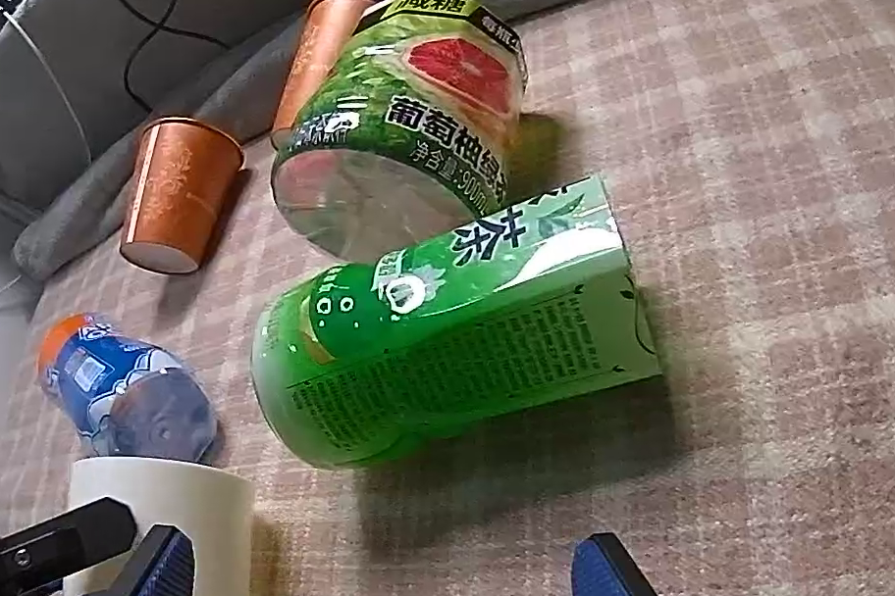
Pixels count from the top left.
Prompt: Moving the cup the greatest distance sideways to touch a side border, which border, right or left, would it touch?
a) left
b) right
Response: b) right

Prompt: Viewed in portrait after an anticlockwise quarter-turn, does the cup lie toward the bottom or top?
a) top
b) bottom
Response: b) bottom

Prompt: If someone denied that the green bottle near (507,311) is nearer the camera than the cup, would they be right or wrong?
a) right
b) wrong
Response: b) wrong

